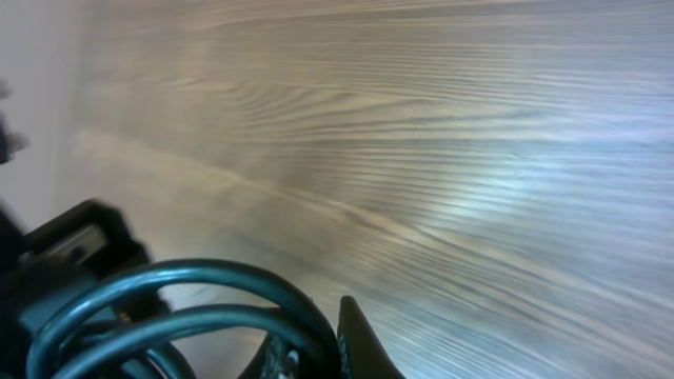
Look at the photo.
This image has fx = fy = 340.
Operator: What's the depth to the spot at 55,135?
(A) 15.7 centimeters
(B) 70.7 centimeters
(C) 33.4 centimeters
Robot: (B) 70.7 centimeters
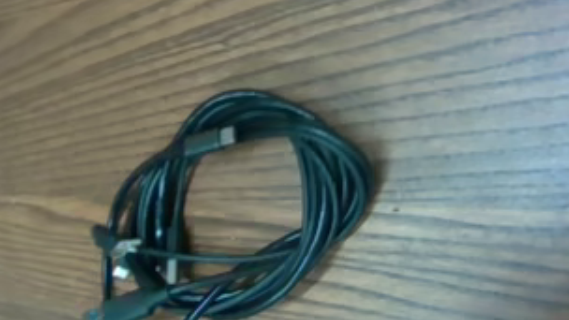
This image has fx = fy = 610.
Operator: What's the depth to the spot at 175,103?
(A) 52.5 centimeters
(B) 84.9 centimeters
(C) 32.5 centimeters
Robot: (C) 32.5 centimeters
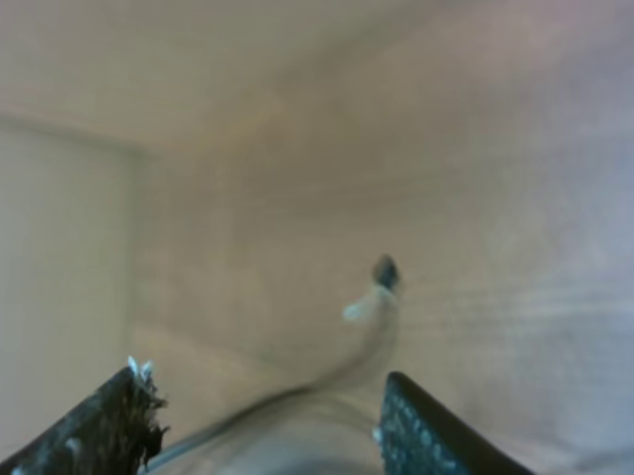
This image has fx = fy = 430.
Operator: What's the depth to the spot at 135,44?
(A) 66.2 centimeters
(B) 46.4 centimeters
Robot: (B) 46.4 centimeters
